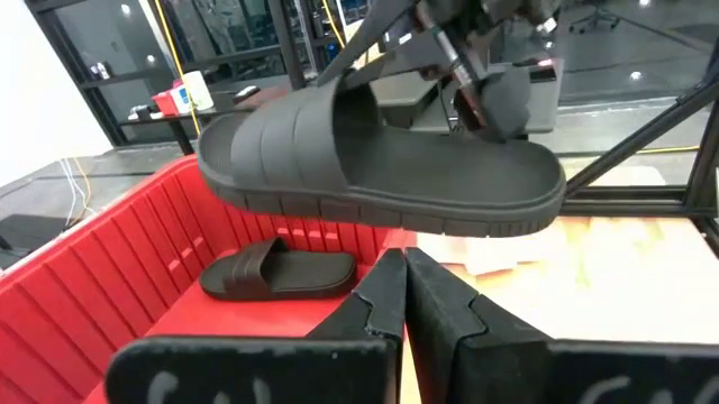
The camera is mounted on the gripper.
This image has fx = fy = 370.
Order the slide near (382, 157) and the surface at (656, 174) by distance to the camera: which is closest?
Answer:
The slide near (382, 157).
How far does the surface at (236, 56) sit from the surface at (656, 174)?
Answer:
4.067 metres.
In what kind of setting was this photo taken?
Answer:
An indoor workshop or laboratory.
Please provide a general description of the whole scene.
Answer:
A dark slide sandal is held in the air near the centre of the view, while a similar one rests inside a red plastic container below it. Black gripper fingers extend from the bottom edge, and part of another robotic device is visible at the top. A pale work surface lies to the right, with dark framing and glass panels in the background.
the depth at the surface at (563, 190)?
Answer:
0.212 metres.
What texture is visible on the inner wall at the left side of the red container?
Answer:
The wall has a pattern of parallel raised ribs.
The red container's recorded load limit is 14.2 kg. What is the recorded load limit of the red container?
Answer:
The recorded load limit of the red container is 14.2 kg.
